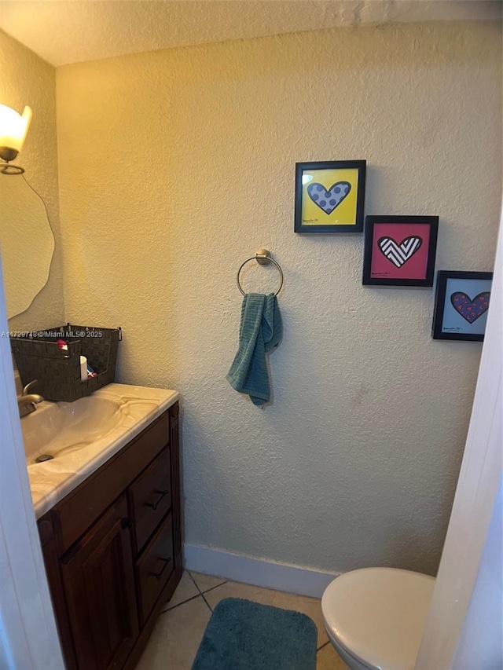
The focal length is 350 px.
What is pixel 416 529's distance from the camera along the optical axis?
4.44ft

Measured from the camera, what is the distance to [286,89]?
118cm

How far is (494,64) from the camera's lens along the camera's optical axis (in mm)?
1054

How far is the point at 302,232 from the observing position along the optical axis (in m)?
1.23

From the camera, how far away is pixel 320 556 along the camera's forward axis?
1466 mm

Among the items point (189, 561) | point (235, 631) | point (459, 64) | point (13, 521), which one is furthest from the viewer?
point (189, 561)

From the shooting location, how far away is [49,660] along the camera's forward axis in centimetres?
61

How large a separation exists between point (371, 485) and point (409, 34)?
1.52 metres

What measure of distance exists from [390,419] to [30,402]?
121cm

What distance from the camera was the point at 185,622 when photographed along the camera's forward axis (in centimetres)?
139

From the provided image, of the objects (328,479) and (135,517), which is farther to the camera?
(328,479)

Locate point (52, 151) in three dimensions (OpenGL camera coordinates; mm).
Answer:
(-772, 710, -1372)

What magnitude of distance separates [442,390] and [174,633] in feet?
4.43

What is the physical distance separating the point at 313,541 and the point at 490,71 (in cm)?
175

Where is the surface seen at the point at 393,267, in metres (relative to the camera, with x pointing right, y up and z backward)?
(0.47, 0.23, -1.18)

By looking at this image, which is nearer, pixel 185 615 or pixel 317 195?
pixel 317 195

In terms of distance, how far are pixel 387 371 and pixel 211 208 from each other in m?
0.87

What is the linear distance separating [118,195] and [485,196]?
1.28 m

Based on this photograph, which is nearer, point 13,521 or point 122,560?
point 13,521

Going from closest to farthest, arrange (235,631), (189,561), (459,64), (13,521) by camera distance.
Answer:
1. (13,521)
2. (459,64)
3. (235,631)
4. (189,561)

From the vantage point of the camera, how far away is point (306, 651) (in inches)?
51.3

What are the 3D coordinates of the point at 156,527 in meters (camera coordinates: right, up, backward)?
(-0.35, -0.71, -1.31)

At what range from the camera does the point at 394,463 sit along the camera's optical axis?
4.34ft
